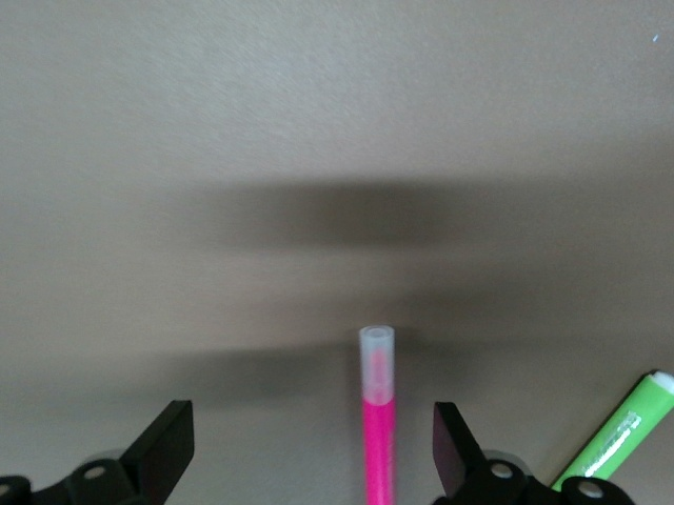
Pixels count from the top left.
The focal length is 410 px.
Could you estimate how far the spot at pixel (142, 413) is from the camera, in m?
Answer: roughly 0.21 m
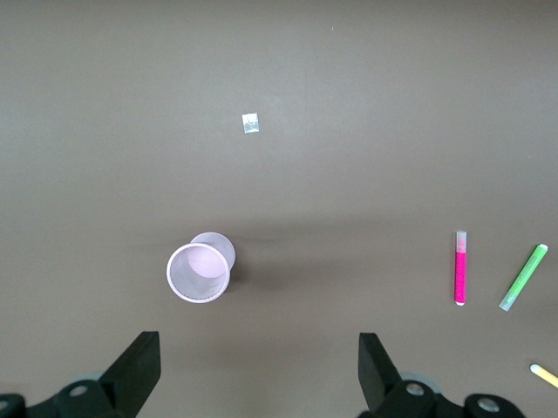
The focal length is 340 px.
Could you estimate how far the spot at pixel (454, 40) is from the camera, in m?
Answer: roughly 0.53 m
